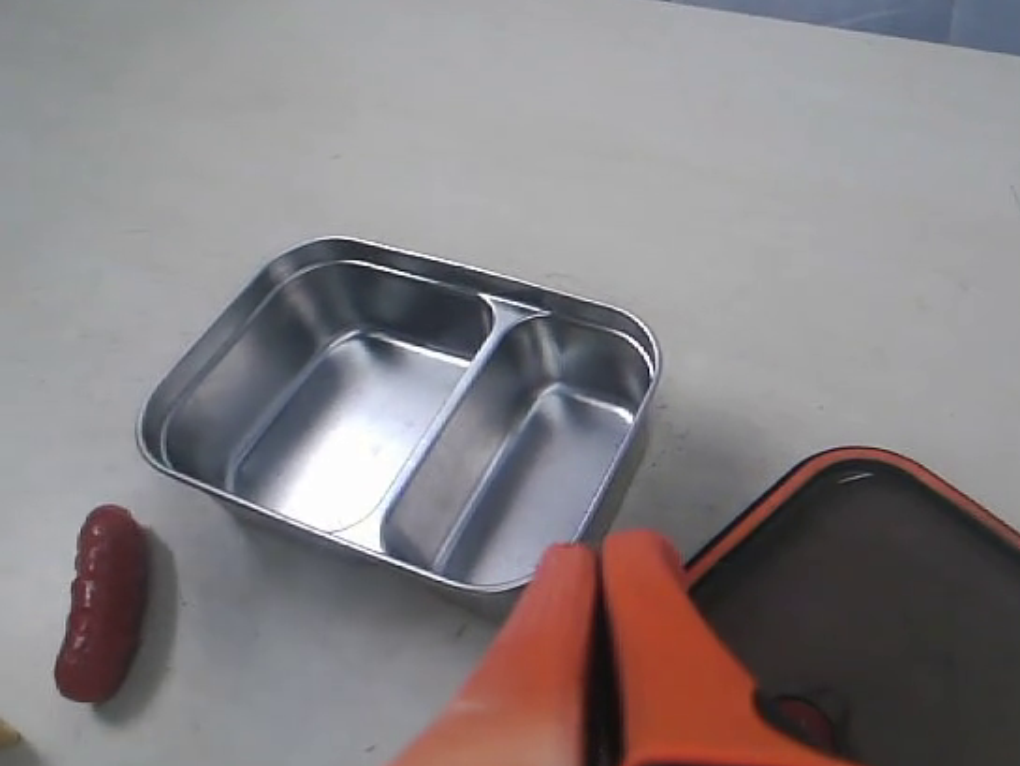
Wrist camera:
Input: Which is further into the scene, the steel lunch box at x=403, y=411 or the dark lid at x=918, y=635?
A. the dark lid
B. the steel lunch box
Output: B. the steel lunch box
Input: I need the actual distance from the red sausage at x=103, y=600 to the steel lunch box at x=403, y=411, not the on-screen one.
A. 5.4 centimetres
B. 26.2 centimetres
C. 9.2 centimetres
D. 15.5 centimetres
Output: D. 15.5 centimetres
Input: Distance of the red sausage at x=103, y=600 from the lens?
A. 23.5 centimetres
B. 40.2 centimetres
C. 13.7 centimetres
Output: B. 40.2 centimetres
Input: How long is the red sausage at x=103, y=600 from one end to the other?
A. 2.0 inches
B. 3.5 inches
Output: B. 3.5 inches
